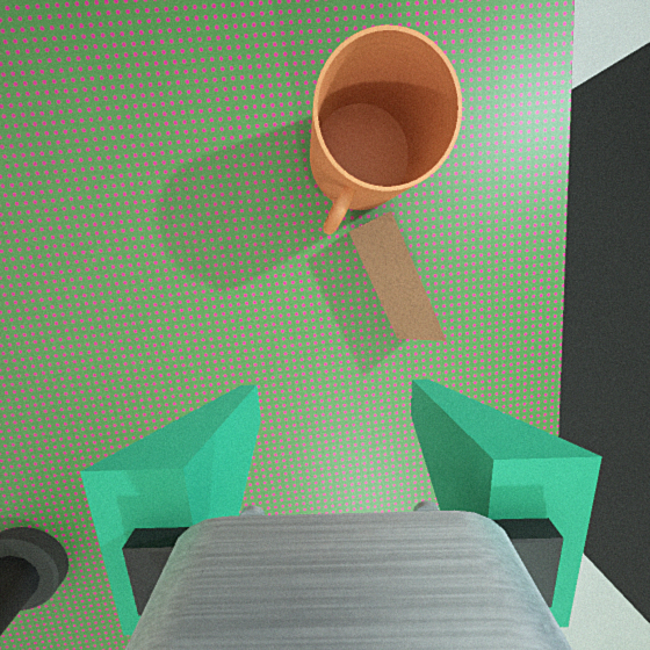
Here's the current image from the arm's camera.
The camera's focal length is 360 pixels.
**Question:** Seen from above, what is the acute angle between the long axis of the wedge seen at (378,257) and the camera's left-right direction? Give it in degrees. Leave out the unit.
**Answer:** 64

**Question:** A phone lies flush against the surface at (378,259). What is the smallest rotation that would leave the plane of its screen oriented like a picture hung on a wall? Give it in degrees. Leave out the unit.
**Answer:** 24

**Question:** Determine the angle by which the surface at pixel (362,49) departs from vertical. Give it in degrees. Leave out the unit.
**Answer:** 0

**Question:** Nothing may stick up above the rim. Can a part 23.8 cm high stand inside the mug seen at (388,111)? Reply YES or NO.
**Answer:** NO

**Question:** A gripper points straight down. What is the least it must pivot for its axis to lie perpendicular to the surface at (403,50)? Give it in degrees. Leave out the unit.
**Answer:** 90

